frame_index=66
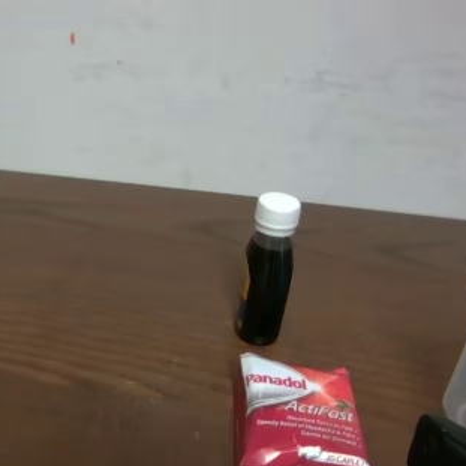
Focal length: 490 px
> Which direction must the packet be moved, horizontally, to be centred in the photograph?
left
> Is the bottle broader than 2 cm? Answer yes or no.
yes
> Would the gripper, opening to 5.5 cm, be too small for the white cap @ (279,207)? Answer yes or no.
no
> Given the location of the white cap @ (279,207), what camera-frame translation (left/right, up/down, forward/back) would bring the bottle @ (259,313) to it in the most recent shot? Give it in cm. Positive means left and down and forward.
[-0.6, -7.3, -3.7]
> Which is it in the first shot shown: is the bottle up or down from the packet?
up
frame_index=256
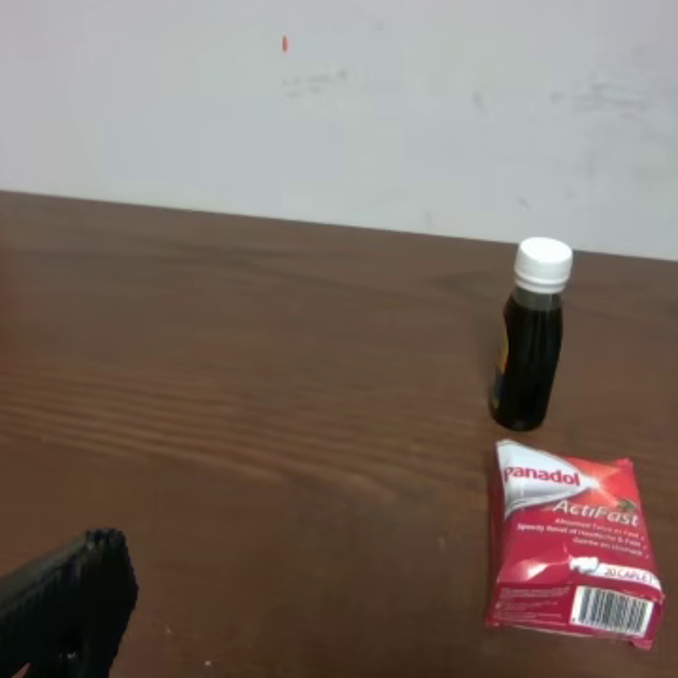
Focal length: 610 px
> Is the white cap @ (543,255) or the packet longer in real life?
packet
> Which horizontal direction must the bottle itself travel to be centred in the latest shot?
left
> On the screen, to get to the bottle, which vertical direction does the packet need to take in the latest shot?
up
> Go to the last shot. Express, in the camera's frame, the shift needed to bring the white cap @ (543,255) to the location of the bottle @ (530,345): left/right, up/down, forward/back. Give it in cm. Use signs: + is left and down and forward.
[+0.3, +4.7, +1.9]
